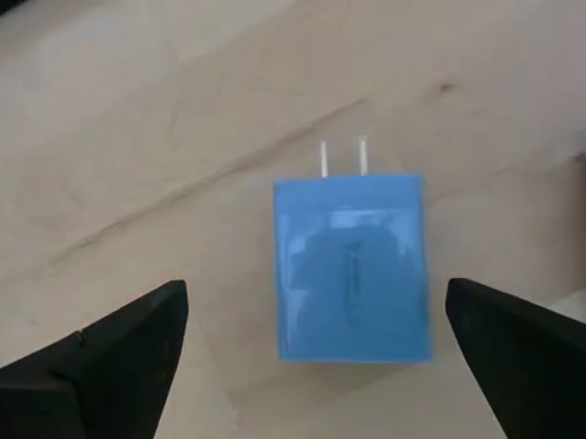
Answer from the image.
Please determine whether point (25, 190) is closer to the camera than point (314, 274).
Nope.
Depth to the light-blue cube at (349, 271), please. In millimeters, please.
116
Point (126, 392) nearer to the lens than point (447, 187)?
Yep.
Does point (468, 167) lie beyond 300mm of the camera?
Nope.
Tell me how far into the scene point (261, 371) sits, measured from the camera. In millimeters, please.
142
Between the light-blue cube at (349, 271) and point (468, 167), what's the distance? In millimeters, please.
64
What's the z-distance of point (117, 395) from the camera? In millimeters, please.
69
